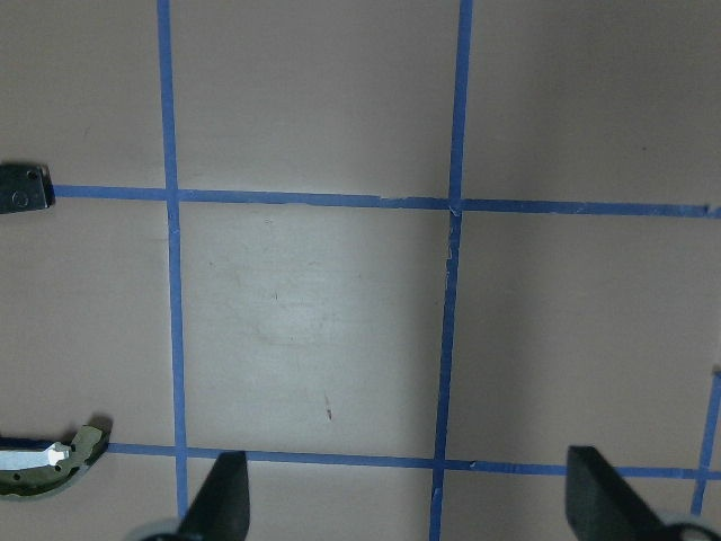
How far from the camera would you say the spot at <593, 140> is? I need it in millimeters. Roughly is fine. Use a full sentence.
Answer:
Looking through the camera, the spot at <593, 140> is about 426 mm away.
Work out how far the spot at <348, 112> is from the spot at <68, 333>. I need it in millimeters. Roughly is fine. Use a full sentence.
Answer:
The straight-line distance between the spot at <348, 112> and the spot at <68, 333> is 322 mm.
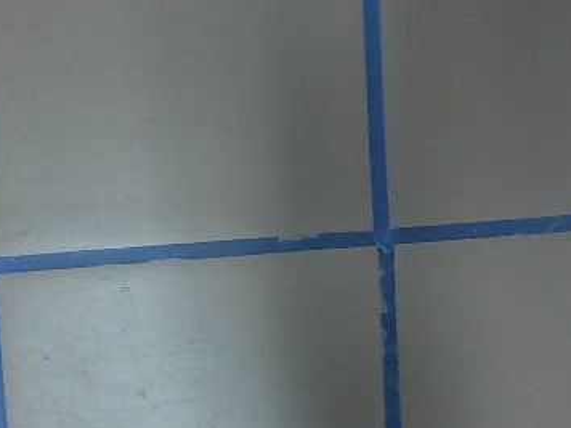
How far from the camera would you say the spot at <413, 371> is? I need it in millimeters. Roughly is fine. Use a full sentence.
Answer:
Looking through the camera, the spot at <413, 371> is about 468 mm away.
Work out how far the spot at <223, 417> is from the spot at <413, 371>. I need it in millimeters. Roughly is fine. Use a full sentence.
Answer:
The straight-line distance between the spot at <223, 417> and the spot at <413, 371> is 121 mm.
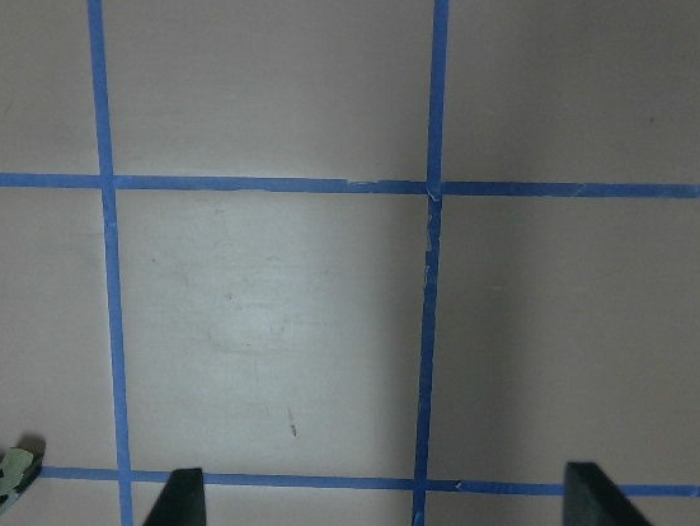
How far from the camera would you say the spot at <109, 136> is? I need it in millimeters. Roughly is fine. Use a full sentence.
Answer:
Looking through the camera, the spot at <109, 136> is about 427 mm away.
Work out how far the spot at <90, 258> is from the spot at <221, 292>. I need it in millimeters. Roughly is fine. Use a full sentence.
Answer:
The straight-line distance between the spot at <90, 258> and the spot at <221, 292> is 102 mm.
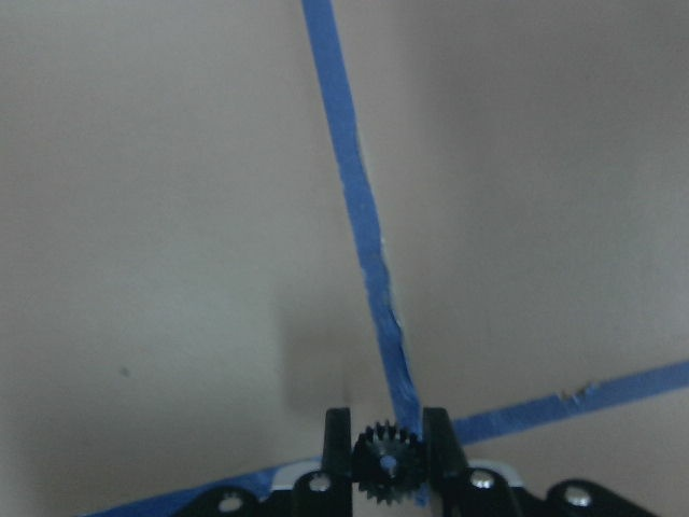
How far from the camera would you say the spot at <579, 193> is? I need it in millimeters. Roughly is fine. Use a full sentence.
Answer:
Looking through the camera, the spot at <579, 193> is about 185 mm away.
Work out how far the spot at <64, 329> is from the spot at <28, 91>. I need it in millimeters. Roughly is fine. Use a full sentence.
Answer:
The straight-line distance between the spot at <64, 329> and the spot at <28, 91> is 85 mm.
